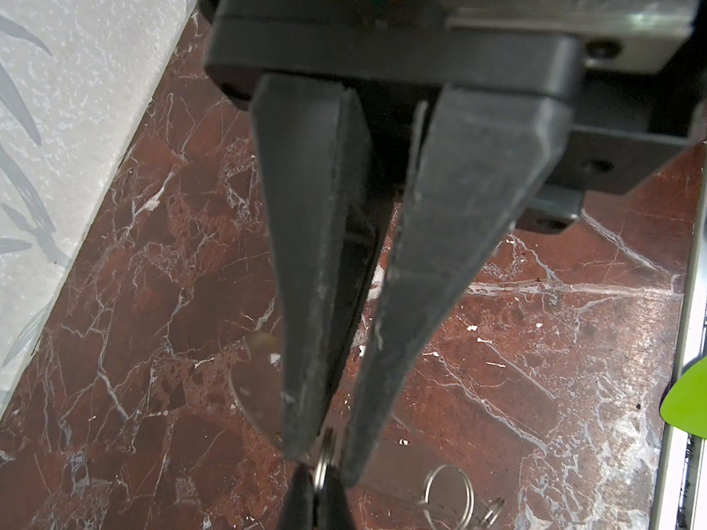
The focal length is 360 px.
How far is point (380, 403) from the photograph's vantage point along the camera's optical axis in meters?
0.07

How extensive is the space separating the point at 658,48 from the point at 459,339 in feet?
1.02

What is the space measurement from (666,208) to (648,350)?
12.1 cm

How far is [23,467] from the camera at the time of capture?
0.43 m

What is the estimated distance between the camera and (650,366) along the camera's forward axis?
316 millimetres

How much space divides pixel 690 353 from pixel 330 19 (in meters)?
0.38

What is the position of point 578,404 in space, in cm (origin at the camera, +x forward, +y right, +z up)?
(31.8, 18.4, -10.9)

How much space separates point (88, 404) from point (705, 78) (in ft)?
1.89

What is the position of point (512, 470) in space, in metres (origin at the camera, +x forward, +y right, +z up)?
(0.313, 0.130, -0.161)

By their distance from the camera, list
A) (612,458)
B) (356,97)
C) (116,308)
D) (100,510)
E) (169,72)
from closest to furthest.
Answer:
(356,97)
(612,458)
(100,510)
(116,308)
(169,72)

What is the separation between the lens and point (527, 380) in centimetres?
33.2

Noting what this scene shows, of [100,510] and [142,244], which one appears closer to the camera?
[100,510]

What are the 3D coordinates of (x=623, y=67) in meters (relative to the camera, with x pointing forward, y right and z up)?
(0.071, 0.047, 0.032)

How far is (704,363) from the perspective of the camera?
30.1cm

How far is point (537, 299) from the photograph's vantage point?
1.154 feet

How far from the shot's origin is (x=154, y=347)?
0.43 metres

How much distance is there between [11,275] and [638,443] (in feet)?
2.43

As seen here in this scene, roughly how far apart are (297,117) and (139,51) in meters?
0.70

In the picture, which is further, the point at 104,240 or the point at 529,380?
the point at 104,240

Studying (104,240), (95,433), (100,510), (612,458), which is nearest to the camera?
(612,458)

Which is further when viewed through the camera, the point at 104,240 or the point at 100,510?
the point at 104,240

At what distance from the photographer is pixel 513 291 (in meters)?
0.36

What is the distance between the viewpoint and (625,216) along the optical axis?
35.7 cm
